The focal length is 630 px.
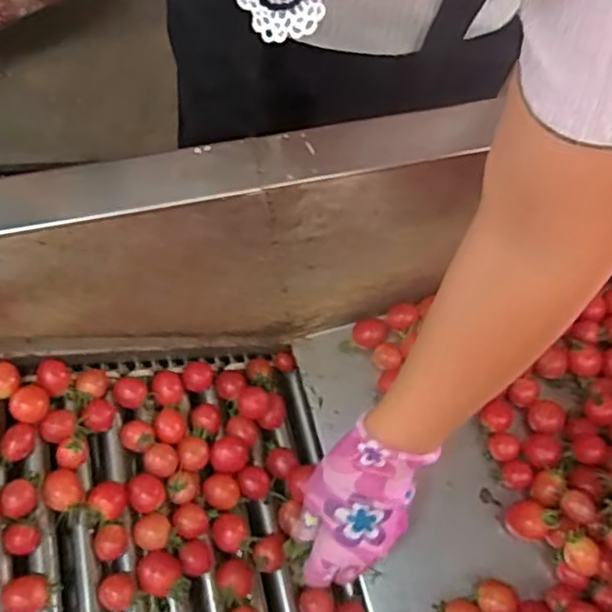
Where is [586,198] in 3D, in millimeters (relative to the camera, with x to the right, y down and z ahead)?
(125, -49, 292)

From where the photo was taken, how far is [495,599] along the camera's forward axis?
498mm

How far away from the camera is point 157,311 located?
19.54 inches

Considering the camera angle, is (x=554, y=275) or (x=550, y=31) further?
(x=554, y=275)

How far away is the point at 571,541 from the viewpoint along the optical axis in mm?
497

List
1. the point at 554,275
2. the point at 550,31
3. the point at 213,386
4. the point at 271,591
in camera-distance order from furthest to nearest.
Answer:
the point at 213,386, the point at 271,591, the point at 554,275, the point at 550,31

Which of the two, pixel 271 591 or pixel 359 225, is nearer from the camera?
pixel 359 225

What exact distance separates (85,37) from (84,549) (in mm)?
1361

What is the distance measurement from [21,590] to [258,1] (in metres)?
0.406

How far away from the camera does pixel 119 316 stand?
0.486 metres

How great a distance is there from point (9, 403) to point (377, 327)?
328mm

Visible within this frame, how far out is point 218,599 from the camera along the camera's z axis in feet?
1.607

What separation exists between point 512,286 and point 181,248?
213mm

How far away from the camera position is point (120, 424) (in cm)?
52.7

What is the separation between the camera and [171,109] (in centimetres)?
137.2

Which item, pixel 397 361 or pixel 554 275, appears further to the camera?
pixel 397 361

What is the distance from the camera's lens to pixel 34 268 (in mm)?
396

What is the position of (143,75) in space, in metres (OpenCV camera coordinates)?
(-0.381, -0.533, 1.418)

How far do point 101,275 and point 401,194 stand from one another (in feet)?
0.712

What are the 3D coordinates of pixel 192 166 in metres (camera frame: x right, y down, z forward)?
(-0.074, -0.089, 0.392)

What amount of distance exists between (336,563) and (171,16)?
0.542 metres

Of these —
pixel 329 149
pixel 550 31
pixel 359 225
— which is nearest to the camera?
pixel 550 31

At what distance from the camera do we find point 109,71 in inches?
56.41
